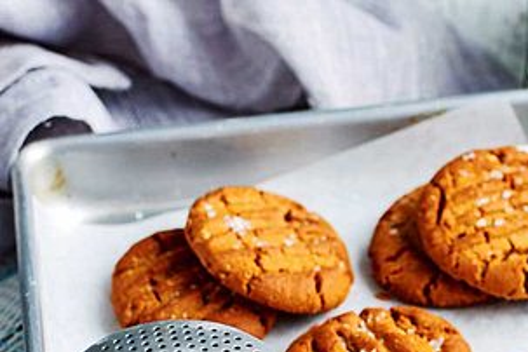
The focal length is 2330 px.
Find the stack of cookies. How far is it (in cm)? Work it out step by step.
Position in the image: (234, 265)
Opposite edges: (112, 281), (345, 250)
Span in the image = √((345 − 112)² + (281 − 250)²) = 235 px
Real span ≈ 9.4 cm
Distance from the camera = focal length × real span ÷ span in the image = 2330 × 9.4 ÷ 235 = 93.2 cm
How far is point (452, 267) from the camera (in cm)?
93.0
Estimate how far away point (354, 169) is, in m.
1.005
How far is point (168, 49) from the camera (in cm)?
102.4
